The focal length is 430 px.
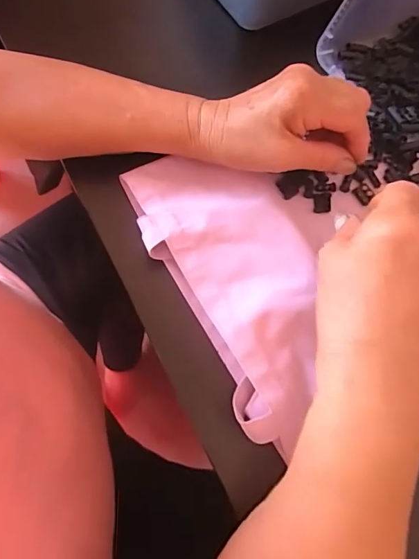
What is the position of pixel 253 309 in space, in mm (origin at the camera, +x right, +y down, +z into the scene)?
(28, 16, 316)

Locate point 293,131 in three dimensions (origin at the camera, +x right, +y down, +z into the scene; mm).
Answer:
(57, -103, 290)

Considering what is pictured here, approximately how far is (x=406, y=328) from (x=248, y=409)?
0.376 feet

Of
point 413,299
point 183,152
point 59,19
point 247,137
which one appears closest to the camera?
point 413,299

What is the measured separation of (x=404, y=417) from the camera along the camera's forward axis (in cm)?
24.5

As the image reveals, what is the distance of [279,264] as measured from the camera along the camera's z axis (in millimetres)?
336

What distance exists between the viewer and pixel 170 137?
31.2 cm

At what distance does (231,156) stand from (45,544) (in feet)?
0.85

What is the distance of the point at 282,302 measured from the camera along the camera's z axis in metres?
0.32

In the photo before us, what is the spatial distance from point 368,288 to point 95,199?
212mm

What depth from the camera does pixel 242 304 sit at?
0.32 metres

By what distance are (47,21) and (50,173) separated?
18.12 inches

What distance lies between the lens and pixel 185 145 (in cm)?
31.6

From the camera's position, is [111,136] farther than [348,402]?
Yes

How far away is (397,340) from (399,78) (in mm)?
275

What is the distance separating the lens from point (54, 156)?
1.079 feet

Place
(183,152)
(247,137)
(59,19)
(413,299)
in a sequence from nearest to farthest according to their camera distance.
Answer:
(413,299) < (247,137) < (183,152) < (59,19)

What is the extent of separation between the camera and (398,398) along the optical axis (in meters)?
0.24

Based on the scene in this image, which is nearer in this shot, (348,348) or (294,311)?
(348,348)

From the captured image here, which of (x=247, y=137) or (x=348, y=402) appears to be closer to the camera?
(x=348, y=402)

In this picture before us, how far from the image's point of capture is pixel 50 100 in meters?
0.29

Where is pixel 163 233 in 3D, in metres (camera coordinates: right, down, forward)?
(-0.035, -0.037, 0.320)

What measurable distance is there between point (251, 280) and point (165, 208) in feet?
0.27
